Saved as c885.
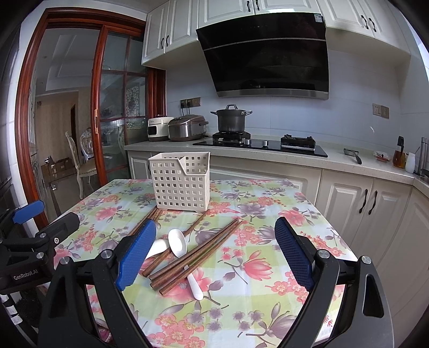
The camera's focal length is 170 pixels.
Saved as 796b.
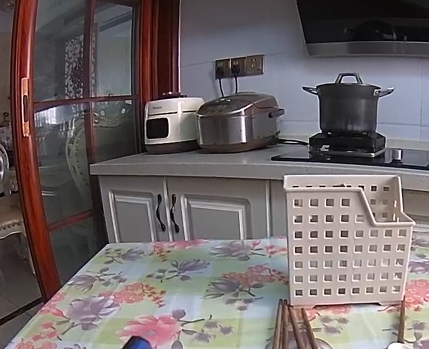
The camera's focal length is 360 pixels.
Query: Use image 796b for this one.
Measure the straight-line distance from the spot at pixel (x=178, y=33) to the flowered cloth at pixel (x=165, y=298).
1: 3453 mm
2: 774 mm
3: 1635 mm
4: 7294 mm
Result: 3
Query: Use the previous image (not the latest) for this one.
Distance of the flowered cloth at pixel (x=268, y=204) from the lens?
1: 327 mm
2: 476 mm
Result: 2
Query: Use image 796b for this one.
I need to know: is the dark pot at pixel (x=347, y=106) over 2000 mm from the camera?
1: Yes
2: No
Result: 2
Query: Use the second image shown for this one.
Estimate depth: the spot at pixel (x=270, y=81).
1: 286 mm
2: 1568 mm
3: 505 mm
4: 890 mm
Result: 2
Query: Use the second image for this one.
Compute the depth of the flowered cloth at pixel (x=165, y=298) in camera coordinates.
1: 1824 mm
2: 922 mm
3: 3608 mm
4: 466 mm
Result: 4
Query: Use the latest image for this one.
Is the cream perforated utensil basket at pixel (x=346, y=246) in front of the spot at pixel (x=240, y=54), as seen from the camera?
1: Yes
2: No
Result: 1
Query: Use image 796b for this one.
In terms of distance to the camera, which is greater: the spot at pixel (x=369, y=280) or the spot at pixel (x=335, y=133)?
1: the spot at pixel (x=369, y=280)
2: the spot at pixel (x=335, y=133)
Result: 2
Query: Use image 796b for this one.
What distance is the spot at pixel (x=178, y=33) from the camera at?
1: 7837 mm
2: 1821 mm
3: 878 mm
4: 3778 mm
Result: 2
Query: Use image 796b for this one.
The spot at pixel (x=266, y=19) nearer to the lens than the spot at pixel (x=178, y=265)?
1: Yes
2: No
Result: 2
